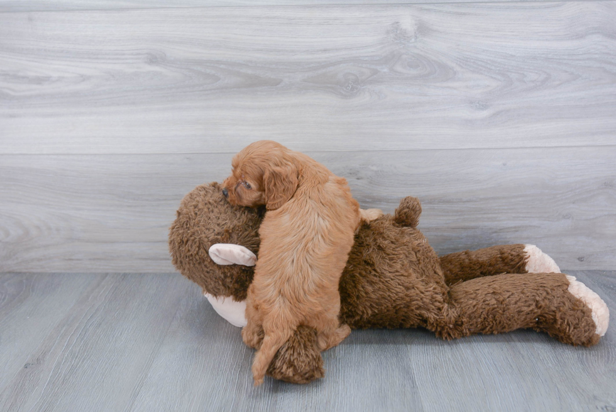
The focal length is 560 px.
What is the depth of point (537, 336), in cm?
73.8
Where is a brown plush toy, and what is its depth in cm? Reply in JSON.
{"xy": [389, 280], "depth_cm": 72.9}
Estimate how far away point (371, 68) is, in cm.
80.4
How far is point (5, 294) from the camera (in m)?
0.893
